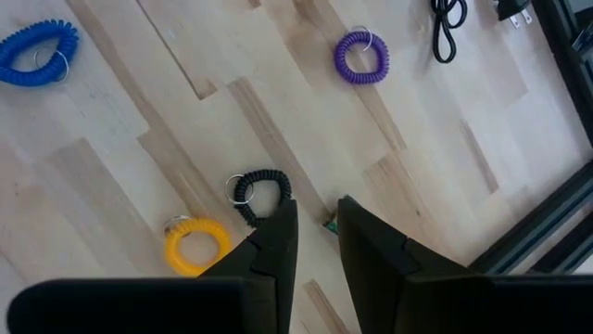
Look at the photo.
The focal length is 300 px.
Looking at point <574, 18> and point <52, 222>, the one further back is point <574, 18>.
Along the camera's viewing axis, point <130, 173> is 235 mm out.
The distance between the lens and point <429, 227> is 303 mm.
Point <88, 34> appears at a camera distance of 225 mm.
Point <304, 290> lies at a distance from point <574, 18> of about 406 mm.
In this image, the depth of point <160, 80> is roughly 238 mm.
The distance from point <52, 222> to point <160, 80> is 133 mm.
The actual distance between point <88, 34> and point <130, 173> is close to 109 mm.
